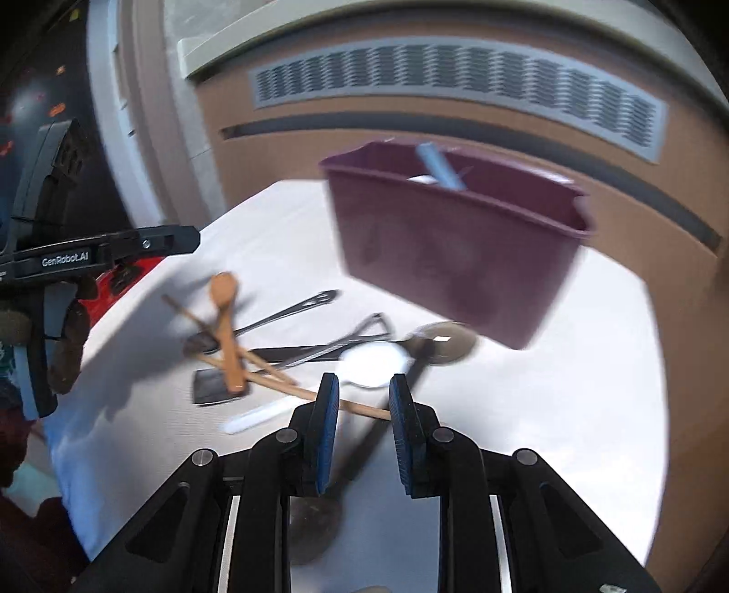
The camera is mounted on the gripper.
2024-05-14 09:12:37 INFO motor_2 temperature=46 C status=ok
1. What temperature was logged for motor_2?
The logged temperature for motor_2 was 46 C.
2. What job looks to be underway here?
Sorting or picking up utensils
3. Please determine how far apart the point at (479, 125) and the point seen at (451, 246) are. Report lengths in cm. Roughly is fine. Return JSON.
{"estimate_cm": 21}
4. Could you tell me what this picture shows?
Black grippers reach over a white surface scattered with wooden, white and dark utensils, with a plum-coloured container behind them.
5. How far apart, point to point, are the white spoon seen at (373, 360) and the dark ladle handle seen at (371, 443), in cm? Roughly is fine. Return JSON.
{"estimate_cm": 6}
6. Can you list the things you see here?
There are several spoons and other utensils, a purple bin, a white table, a vent grille and some black grippers.
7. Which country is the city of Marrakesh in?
Marrakesh is in Morocco.
